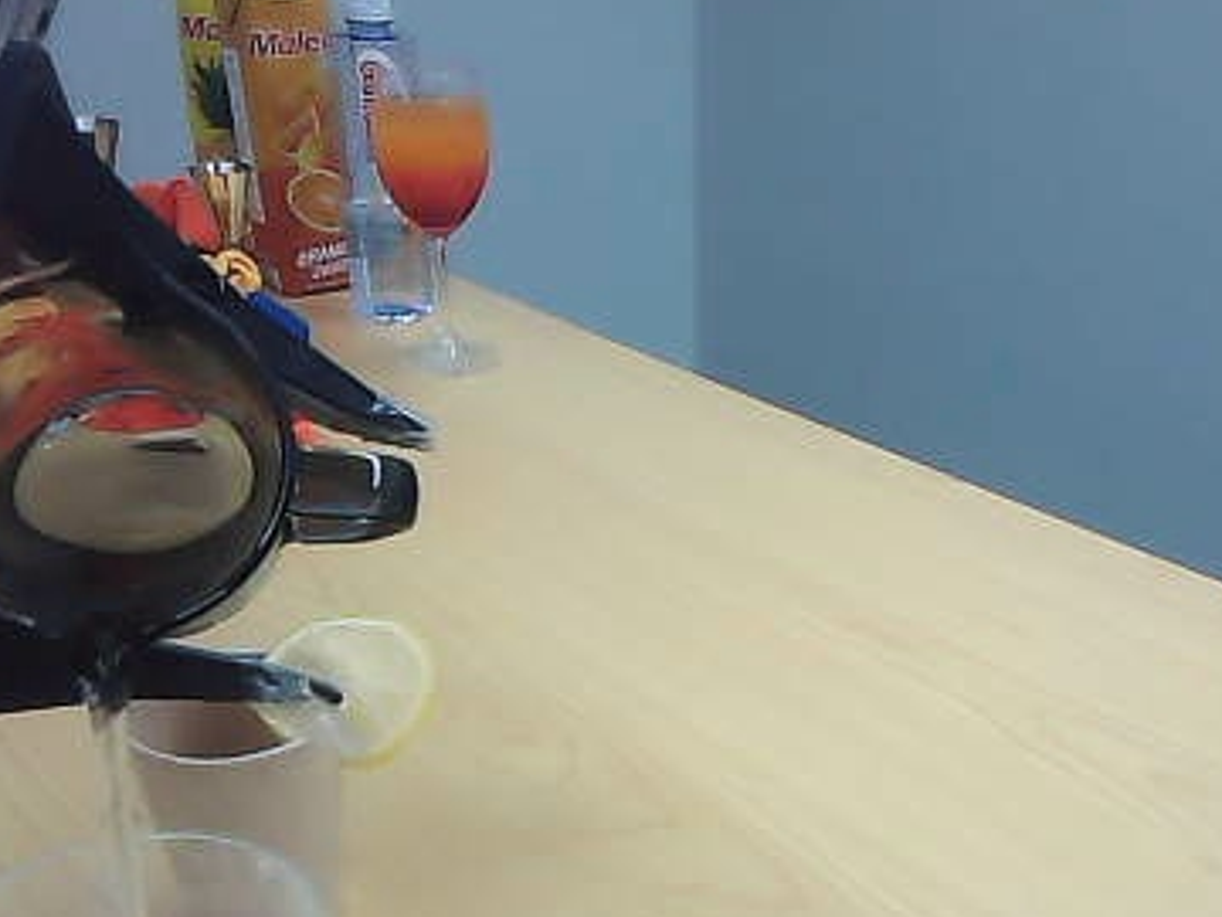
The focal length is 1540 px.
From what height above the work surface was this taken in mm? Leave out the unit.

363

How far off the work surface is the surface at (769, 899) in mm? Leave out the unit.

0

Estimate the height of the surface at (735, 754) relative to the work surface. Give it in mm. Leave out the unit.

0

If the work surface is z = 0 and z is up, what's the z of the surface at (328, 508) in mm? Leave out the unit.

249

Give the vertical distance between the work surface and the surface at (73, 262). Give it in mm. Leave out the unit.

294

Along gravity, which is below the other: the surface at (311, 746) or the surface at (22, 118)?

surface at (311, 746)

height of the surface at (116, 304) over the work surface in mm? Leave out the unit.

288

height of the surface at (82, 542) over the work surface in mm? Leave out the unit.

254

